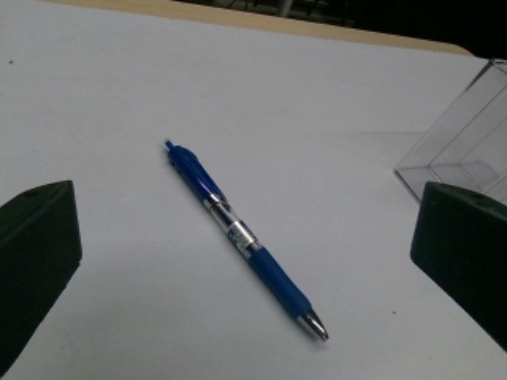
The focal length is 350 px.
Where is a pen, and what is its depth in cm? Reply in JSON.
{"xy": [292, 298], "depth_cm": 17.3}
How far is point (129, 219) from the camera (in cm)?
19.0
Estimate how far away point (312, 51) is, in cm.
39.2
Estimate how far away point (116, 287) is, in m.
0.164
